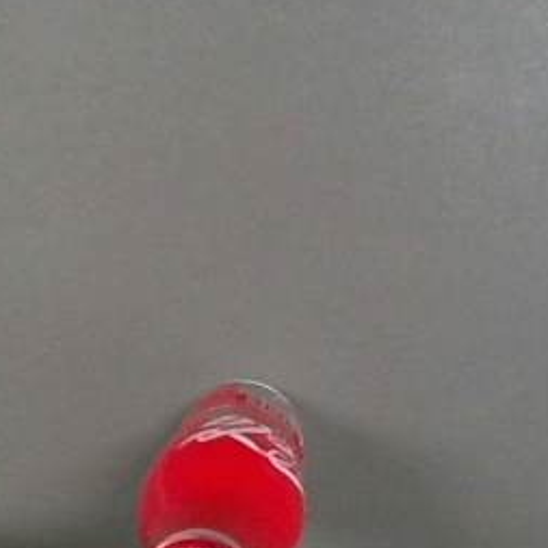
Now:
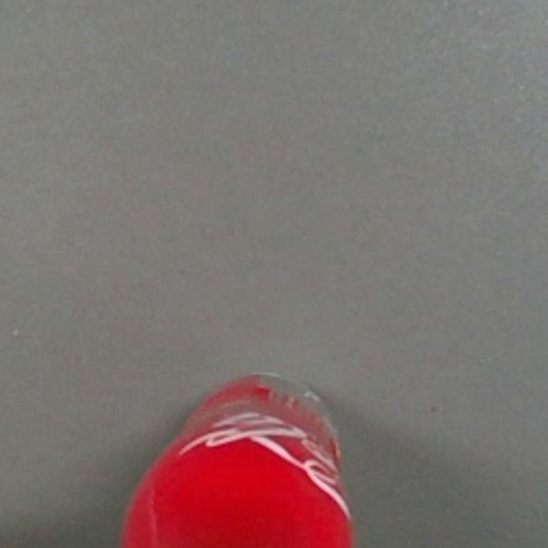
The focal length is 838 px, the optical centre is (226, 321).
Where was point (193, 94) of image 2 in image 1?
[184, 156]
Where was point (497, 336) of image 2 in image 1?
[432, 348]
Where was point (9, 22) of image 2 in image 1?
[34, 100]
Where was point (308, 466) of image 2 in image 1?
[271, 455]
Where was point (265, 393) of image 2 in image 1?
[242, 398]
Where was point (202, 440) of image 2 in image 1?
[194, 437]
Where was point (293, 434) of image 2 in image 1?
[261, 431]
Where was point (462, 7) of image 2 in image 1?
[399, 84]
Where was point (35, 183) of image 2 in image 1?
[57, 229]
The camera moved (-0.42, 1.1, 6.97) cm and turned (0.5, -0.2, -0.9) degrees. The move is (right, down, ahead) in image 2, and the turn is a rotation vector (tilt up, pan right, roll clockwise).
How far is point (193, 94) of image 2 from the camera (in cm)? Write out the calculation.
In image 1: (184, 156)
Lens distortion: small
With the camera's turn undone = (184, 156) rotated by (-0.5, 0.2, 0.9) degrees = (190, 163)
Parallax in y = 163 - 94 = 69 px
Pixels from centre = 163 - 321 = -158 px
Depth = (focal length * move down - pixels from centre * move ahead) / parallax = (838 * 1.1 - (-158) * 6.97) / 69 = (921.8 - (-1101.26)) / 69 = 2023.06 / 69 = 29.3 cm
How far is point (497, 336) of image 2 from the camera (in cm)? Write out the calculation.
In image 1: (432, 348)
Lens distortion: small
With the camera's turn undone = (432, 348) rotated by (-0.5, 0.2, 0.9) degrees = (435, 359)
Parallax in x = 435 - 497 = -62 px
Pixels from centre = 435 - 226 = 209 px
Depth = (focal length * move right - pixels from centre * move ahead) / parallax = (838 * (-0.42) - 209 * 6.97) / (-62) = (-351.96 - 1456.73) / (-62) = -1808.69 / (-62) = 29.2 cm
